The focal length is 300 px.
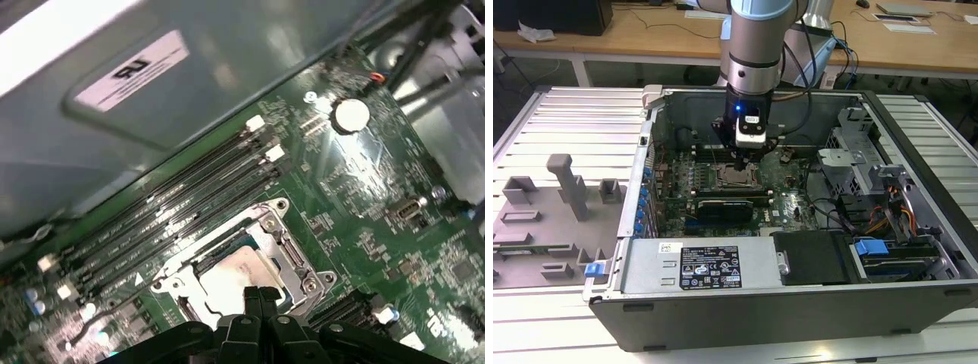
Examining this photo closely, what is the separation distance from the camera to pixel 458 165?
0.662 feet

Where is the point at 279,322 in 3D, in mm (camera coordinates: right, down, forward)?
(14, 51, 111)

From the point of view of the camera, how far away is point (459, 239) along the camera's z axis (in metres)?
0.19

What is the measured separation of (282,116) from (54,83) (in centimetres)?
14.2

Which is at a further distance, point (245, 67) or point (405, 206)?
point (405, 206)

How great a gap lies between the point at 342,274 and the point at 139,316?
13.2 cm

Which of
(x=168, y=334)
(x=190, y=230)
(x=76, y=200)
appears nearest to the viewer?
(x=168, y=334)

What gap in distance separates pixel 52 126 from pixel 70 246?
0.441ft

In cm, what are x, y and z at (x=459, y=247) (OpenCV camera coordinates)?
(14.0, 4.0, 19.0)

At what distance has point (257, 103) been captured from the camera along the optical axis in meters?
0.19

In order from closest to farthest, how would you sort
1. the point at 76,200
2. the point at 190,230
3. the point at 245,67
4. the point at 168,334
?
1. the point at 168,334
2. the point at 245,67
3. the point at 76,200
4. the point at 190,230

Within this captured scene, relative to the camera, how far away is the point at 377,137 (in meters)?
0.19

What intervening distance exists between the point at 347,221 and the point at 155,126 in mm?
130

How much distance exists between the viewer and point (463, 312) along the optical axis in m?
0.19

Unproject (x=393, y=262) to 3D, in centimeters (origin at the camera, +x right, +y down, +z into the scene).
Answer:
(9.8, 4.9, 19.0)

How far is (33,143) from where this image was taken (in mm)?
81

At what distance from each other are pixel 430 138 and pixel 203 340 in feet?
0.63

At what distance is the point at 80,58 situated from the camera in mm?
62

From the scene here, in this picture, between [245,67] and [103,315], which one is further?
[103,315]

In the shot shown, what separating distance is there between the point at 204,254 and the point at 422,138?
0.16 m

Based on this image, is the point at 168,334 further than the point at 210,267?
No

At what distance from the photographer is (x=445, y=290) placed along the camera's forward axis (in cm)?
19.1

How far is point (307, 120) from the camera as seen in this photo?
0.618 ft
